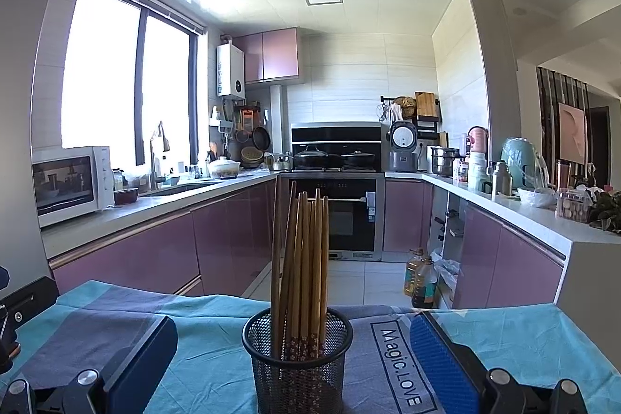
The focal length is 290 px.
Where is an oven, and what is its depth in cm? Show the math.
Pixel: (356, 195)
Endpoints: (336, 172), (336, 259)
Apparent size = 259 − 172 = 87 px
Actual size ≈ 74.7 cm
Depth = focal length × actual size ÷ apparent size = 290 × 74.7 ÷ 87 = 249.0 cm
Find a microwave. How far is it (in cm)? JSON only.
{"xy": [72, 181], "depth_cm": 74.9}
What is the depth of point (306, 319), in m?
0.240
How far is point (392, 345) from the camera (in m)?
0.323
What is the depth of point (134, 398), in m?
0.067
